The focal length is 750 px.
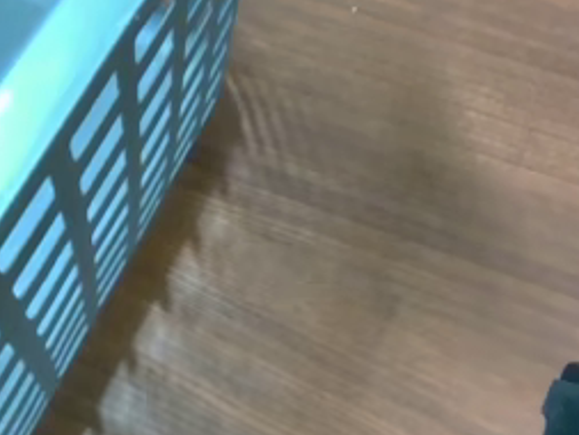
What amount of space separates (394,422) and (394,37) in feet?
0.769

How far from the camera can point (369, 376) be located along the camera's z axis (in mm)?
392

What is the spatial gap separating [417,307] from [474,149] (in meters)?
0.105

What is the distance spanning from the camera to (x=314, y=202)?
0.429 meters

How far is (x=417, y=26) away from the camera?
19.16 inches

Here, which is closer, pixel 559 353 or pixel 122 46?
pixel 122 46

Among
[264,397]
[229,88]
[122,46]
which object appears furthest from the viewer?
[229,88]

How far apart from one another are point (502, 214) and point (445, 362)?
9.3cm

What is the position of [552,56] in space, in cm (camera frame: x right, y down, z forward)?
(16.1, -10.1, 48.5)

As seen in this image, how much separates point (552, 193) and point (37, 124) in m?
0.373

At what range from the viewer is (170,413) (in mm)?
375

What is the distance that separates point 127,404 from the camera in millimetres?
374

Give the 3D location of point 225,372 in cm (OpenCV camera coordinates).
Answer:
(-3.4, 7.8, 38.5)

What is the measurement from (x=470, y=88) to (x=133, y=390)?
26.7cm

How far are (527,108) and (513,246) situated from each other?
0.299 ft

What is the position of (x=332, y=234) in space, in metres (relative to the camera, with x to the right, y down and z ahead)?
(0.022, 0.009, 0.422)

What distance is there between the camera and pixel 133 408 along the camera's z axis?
37.3 cm

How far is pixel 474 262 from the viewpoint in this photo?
16.69 inches

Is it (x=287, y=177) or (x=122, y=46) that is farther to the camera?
(x=287, y=177)

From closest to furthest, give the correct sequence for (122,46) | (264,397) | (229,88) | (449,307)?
1. (122,46)
2. (264,397)
3. (449,307)
4. (229,88)

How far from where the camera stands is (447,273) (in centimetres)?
41.9

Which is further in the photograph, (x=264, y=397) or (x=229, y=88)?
(x=229, y=88)

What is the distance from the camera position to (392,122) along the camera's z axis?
0.455 metres
